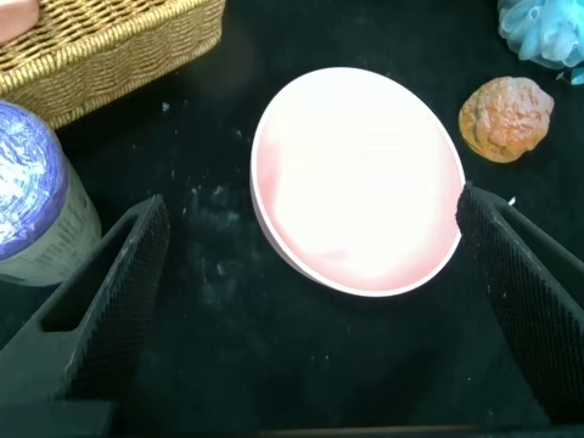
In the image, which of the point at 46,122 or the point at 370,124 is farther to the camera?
the point at 370,124

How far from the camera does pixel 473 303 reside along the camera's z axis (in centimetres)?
33.6

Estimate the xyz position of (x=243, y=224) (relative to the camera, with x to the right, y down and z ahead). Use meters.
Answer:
(-0.035, 0.004, 0.286)

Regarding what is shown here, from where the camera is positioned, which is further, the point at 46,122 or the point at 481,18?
the point at 481,18

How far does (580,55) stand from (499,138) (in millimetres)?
138

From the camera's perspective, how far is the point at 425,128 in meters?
0.28

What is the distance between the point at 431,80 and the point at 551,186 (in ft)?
0.54

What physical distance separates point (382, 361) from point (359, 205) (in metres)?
0.12

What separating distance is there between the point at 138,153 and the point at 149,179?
20mm

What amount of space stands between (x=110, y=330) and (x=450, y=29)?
0.44m

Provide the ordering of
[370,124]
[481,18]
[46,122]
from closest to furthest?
[46,122]
[370,124]
[481,18]

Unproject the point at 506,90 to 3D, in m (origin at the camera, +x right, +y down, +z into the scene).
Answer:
(0.188, -0.112, 0.347)

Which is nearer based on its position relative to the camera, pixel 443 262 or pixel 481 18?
pixel 443 262

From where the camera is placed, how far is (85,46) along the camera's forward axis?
0.682ft

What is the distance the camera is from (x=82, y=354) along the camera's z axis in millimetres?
66

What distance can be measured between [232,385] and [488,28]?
437 millimetres

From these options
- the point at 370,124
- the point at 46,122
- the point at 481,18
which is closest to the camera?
the point at 46,122

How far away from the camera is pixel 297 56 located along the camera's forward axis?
1.102 feet

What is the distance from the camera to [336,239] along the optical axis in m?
0.30

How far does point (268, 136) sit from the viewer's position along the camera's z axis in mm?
245

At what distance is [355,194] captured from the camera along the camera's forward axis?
12.07 inches

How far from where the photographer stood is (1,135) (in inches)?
5.63

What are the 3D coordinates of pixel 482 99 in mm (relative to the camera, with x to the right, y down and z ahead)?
(173, -109, 360)
